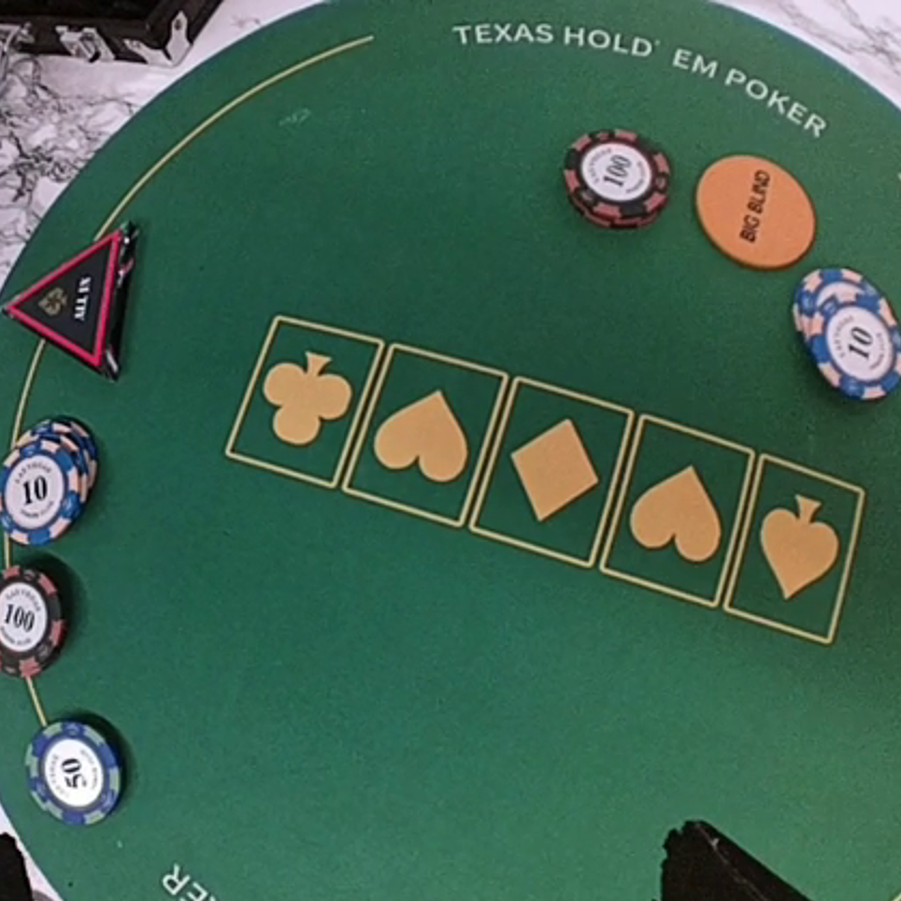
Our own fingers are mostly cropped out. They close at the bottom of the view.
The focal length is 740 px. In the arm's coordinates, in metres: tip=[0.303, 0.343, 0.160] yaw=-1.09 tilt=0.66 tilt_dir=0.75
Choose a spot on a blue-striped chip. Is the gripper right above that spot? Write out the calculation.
Blue-striped chip: at (74, 768)
Where the gripper would land: (436, 746)
Error right in the image ~ -0.131 m
Error up in the image ~ -0.013 m
Image right, in the arm's axes = (cos(yaw), sin(yaw)) = (cos(-1.09), sin(-1.09)) = (0.462, -0.887)
Image up, in the arm's axes = (-sin(yaw), cos(yaw)) = (0.887, 0.462)
Move = error right * image right + error up * image up = -0.131 * (0.462, -0.887) + (-0.013) * (0.887, 0.462) = (-0.072, 0.110) m
Target = tip + move = (0.303, 0.343) + (-0.072, 0.110) = (0.231, 0.453) m
Distance to move = sqrt((-0.072)**2 + 0.110**2) = 0.131 m
Lined up (within 0.02 m)? 0.131 >= 0.02, so no
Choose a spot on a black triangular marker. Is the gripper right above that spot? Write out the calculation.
Black triangular marker: at (74, 306)
Where the gripper would land: (436, 746)
Error right in the image ~ -0.137 m
Error up in the image ~ 0.166 m
Image right, in the arm's axes = (cos(yaw), sin(yaw)) = (cos(-1.09), sin(-1.09)) = (0.462, -0.887)
Image up, in the arm's axes = (-sin(yaw), cos(yaw)) = (0.887, 0.462)
Move = error right * image right + error up * image up = -0.137 * (0.462, -0.887) + 0.166 * (0.887, 0.462) = (0.084, 0.198) m
Target = tip + move = (0.303, 0.343) + (0.084, 0.198) = (0.387, 0.541) m
Distance to move = sqrt(0.084**2 + 0.198**2) = 0.215 m
Lined up (within 0.02 m)? 0.215 >= 0.02, so no
